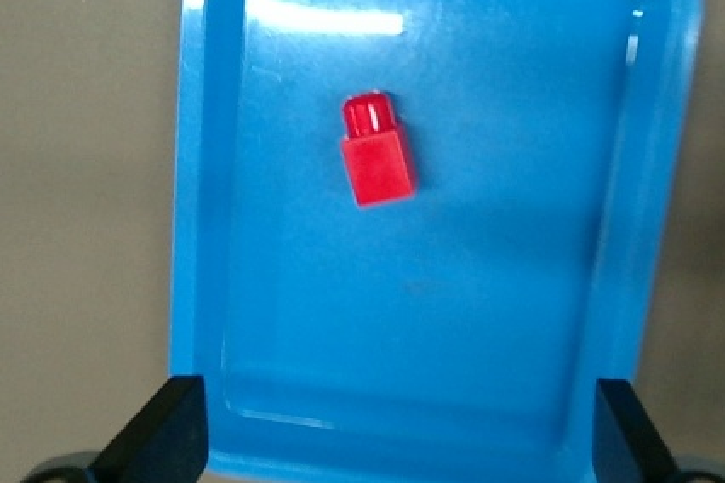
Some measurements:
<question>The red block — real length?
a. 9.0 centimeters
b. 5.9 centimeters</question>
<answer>b. 5.9 centimeters</answer>
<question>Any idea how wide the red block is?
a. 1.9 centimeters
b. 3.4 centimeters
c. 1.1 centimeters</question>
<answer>b. 3.4 centimeters</answer>
